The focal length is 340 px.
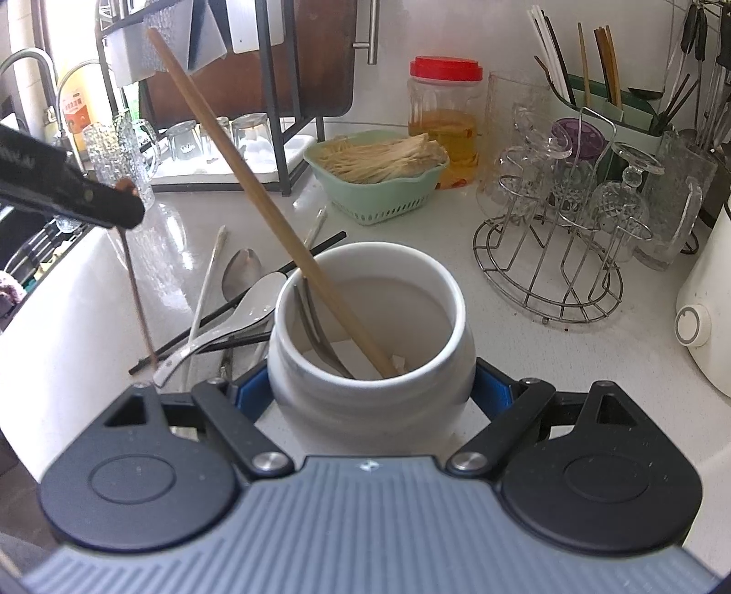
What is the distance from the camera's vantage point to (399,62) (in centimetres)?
40.6

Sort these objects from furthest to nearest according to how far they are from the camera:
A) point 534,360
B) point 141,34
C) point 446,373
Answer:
point 141,34, point 534,360, point 446,373

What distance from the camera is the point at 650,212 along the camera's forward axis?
24.2cm

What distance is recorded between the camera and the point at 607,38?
23.5 cm

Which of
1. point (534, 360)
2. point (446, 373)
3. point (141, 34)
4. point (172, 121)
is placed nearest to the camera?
point (446, 373)

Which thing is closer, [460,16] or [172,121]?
[460,16]

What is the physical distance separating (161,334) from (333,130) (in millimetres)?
404

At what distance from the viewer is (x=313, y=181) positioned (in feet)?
1.444

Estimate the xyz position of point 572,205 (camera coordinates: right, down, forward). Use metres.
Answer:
(0.202, -0.077, 0.291)

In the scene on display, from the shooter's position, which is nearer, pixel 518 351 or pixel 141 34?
pixel 518 351

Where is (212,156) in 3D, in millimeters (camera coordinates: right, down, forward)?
(-252, -201, 471)

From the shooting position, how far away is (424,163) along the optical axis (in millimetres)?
314

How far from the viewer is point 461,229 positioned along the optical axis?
0.355 m

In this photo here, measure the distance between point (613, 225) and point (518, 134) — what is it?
15.4 centimetres

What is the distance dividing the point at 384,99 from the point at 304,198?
0.202 metres

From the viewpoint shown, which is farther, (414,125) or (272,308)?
(414,125)

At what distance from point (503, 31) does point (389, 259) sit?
1.386ft

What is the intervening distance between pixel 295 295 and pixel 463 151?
0.362 metres

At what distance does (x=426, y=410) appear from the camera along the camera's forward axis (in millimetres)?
94

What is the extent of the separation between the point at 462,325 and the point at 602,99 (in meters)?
0.416

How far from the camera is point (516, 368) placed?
0.759 feet

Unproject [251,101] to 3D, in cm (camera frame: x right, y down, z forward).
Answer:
(-17.4, -26.3, 42.1)

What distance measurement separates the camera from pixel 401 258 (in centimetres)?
12.8
